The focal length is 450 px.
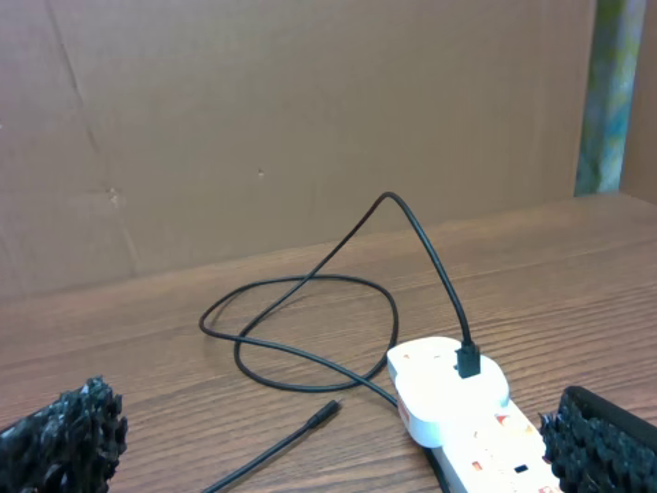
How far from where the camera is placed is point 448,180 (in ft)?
2.065

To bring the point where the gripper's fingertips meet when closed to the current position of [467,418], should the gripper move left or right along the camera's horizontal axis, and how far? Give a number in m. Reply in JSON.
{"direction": "right", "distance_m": 0.080}

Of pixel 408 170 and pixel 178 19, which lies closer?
pixel 178 19

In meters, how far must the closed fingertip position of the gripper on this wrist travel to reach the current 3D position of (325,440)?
0.248

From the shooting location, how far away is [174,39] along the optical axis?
0.521 meters

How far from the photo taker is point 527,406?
0.319 metres

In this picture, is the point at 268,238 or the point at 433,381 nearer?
the point at 433,381

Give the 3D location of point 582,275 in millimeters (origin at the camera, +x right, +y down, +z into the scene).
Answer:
(271, 31, 463)

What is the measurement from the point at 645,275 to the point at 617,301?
0.215ft

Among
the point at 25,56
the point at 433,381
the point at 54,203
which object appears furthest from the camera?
the point at 54,203

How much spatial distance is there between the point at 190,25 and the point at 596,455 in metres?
0.568

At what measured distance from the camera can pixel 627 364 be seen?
33.9cm

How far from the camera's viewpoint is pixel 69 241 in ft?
1.936

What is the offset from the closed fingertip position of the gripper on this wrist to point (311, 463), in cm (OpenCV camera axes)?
(-1.4, 11.4, 20.8)

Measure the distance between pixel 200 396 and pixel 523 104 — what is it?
545 millimetres

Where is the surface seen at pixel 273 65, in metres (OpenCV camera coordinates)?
(-0.067, -0.222, 0.544)

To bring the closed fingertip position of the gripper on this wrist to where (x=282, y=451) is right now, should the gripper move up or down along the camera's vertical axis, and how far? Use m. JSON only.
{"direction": "down", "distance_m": 0.111}

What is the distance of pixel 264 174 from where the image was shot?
59.3cm

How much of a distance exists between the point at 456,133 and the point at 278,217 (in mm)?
271

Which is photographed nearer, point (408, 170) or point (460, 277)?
point (460, 277)

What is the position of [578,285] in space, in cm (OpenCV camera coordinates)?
(25.8, 4.0, 44.8)

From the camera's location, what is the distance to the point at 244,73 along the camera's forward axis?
544 millimetres

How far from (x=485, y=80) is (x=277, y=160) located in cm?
29.7

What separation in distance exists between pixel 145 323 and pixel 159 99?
26.8 cm

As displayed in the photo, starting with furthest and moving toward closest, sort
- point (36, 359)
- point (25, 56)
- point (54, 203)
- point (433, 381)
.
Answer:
point (54, 203)
point (25, 56)
point (36, 359)
point (433, 381)

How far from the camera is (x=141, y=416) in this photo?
0.369 metres

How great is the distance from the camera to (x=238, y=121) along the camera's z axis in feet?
1.850
